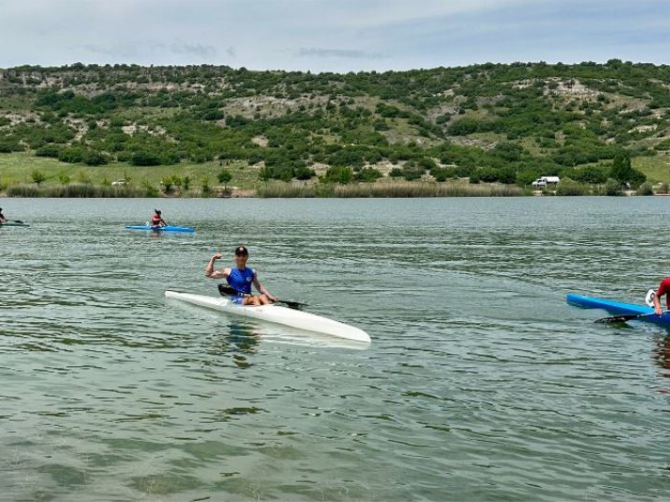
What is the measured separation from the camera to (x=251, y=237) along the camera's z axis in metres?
47.9

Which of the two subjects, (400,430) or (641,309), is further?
(641,309)

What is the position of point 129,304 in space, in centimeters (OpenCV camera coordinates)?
(-562, 147, 2280)

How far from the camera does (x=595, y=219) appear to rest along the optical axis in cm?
6591

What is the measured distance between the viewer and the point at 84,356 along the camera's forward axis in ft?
52.0

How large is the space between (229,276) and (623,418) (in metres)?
11.6

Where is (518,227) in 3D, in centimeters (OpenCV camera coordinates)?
(1248, -160, 5631)

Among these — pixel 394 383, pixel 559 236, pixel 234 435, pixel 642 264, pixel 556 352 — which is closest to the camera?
pixel 234 435

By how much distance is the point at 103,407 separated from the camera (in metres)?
12.5

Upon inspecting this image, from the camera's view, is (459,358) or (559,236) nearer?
(459,358)

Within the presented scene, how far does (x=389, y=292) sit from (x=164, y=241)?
74.6 feet

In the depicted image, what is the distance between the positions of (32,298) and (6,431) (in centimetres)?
1317

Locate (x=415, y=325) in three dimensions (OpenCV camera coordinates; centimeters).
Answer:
(188, 175, 1948)

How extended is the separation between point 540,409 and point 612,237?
3714 centimetres

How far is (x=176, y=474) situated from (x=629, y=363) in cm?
932

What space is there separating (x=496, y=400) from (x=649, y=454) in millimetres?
2737

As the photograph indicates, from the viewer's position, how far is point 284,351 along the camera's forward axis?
652 inches

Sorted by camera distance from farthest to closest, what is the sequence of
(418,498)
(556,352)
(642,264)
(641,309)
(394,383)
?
(642,264)
(641,309)
(556,352)
(394,383)
(418,498)

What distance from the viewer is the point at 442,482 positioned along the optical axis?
9.61 meters

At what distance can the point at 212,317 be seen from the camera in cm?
2066

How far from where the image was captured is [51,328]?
746 inches

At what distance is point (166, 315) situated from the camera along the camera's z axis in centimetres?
2091

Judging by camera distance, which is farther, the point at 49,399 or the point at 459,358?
the point at 459,358
